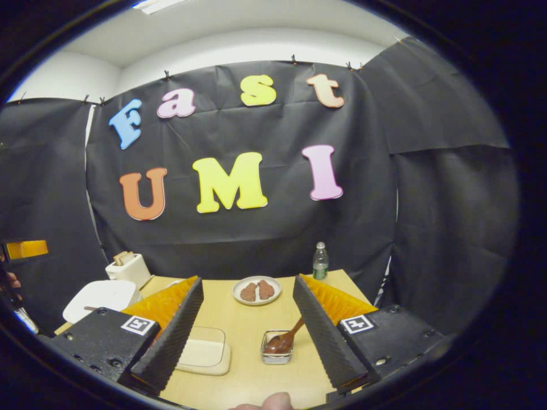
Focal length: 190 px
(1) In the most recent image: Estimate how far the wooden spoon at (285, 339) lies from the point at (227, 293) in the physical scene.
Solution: The distance is about 41.8 cm.
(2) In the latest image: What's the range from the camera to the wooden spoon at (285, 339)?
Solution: The wooden spoon at (285, 339) sits about 31.9 cm away.
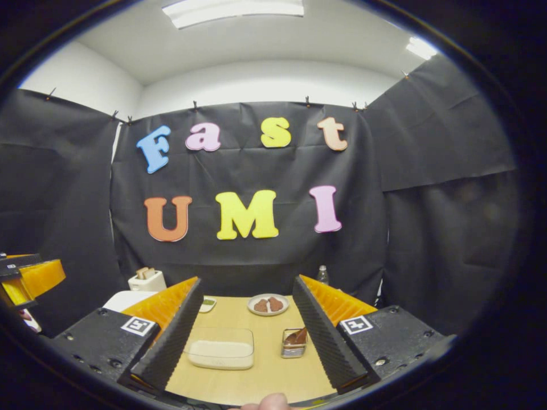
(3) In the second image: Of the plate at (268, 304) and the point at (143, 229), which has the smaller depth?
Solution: Closer: the plate at (268, 304)
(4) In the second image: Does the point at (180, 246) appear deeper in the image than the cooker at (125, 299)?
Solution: Yes
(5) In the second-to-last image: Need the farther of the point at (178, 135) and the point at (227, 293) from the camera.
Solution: The point at (178, 135) is the farther one.
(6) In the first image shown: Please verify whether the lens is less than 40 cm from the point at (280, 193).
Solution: No
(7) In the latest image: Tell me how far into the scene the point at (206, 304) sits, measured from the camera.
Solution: Maybe 73.4 cm.
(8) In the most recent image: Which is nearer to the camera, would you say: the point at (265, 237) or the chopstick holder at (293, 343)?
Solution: That would be the chopstick holder at (293, 343).
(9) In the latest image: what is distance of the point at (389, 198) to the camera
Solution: 108.9 cm from the camera.
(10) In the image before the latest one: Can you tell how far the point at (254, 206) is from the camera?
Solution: 90.2 cm or so.
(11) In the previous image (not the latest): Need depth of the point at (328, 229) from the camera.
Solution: The point at (328, 229) sits about 92.3 cm away.
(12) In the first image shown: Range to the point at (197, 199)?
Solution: It's roughly 87.1 cm from the lens.
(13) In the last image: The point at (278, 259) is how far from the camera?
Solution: Around 101.8 cm.
